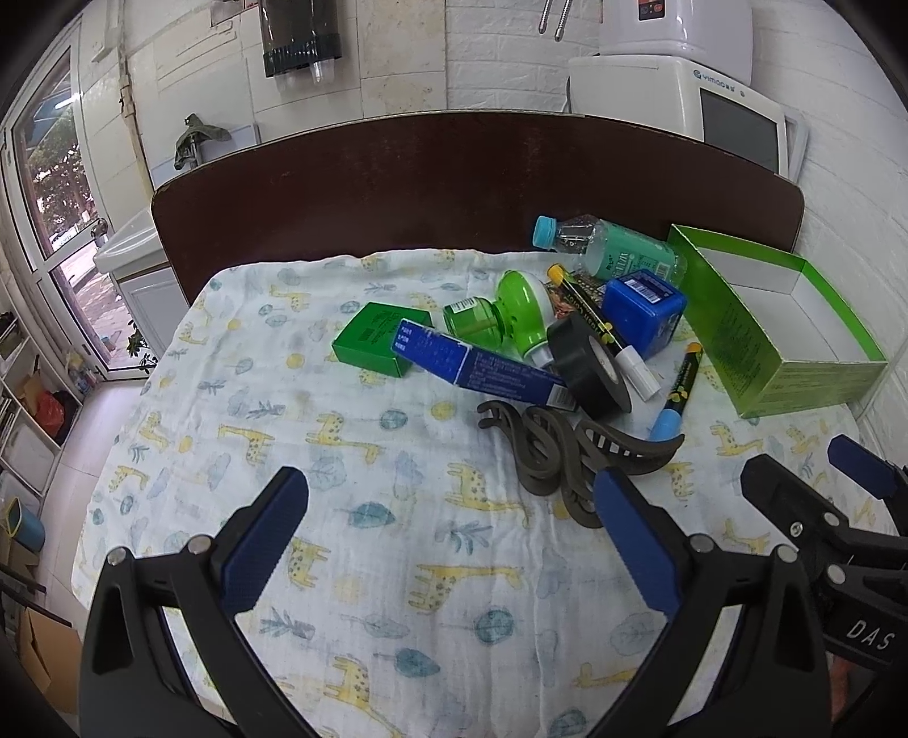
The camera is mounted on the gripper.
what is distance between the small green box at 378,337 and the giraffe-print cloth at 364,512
128 mm

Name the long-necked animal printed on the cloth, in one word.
Giraffe

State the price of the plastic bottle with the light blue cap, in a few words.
Can't tell from the photo.

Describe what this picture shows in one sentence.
Gripper jaws reach over a patterned white cloth holding a cluster of items, including boxes, a plastic bottle, markers and a roll of black tape, in front of a dark brown panel.

